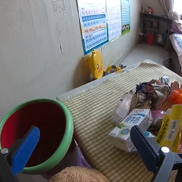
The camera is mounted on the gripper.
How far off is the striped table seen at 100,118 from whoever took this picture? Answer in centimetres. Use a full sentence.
Measured from the camera, the striped table seen at 100,118 is 30.6 cm away.
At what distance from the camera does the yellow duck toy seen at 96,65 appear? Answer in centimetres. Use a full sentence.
The distance between the lens and the yellow duck toy seen at 96,65 is 79.9 cm.
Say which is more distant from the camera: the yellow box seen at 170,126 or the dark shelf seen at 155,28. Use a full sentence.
Looking at the yellow box seen at 170,126 and the dark shelf seen at 155,28, the one further back is the dark shelf.
